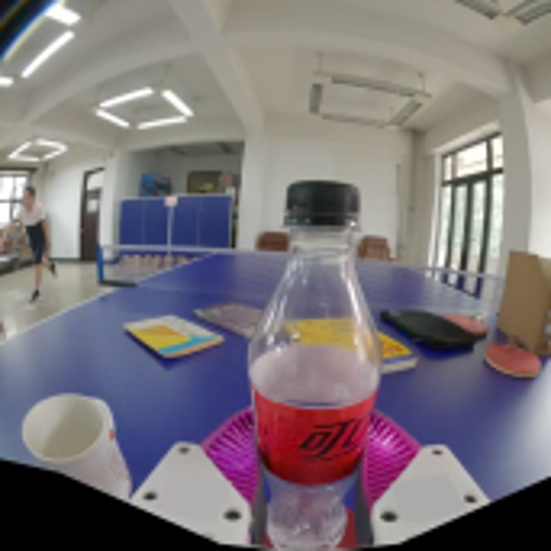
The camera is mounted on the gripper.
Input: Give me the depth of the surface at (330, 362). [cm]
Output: 8.9 centimetres.
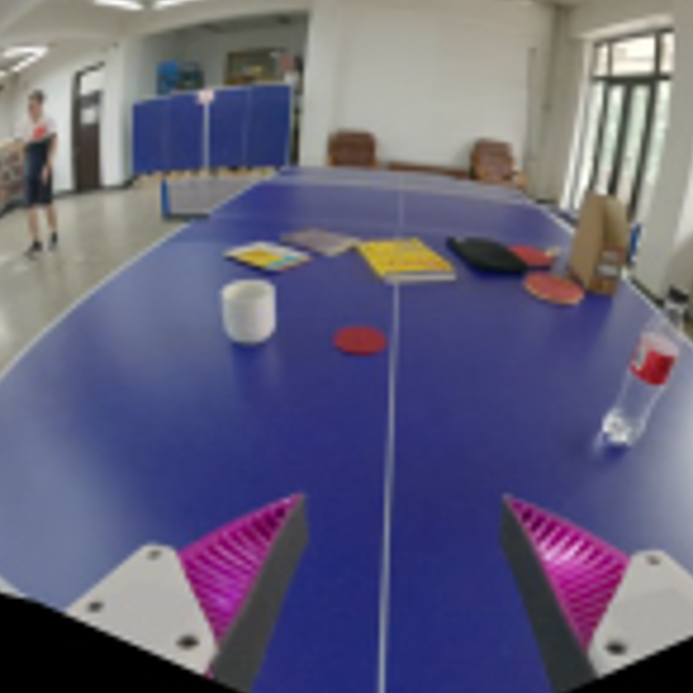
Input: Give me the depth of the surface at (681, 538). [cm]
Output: 33.8 centimetres.
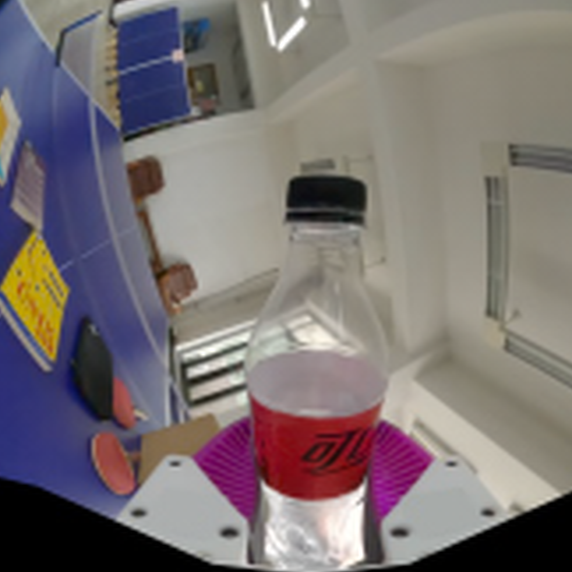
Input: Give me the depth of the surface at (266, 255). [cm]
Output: 658.0 centimetres.
